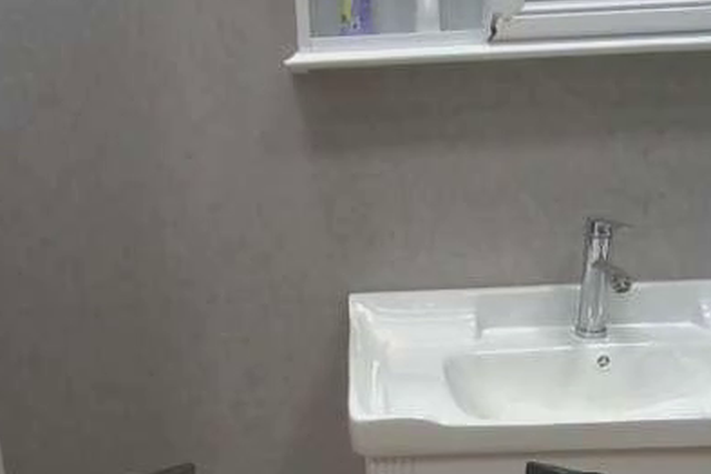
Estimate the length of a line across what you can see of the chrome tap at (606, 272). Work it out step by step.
Physical size ≈ 19.0 cm
Edges: (600, 337), (612, 222)
Size in pixels = √((612 − 600)² + (337 − 222)²) = 116 px
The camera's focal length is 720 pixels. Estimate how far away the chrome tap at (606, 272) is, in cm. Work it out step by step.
Depth = focal length × physical size / size in pixels = 720 × 19.0 / 116 = 117.9 cm
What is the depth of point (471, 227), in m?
1.20
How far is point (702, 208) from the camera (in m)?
1.18
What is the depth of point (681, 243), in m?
1.19
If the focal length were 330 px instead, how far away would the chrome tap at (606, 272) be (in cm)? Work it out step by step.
Depth = focal length × physical size / size in pixels = 330 × 19.0 / 116 = 54.1 cm
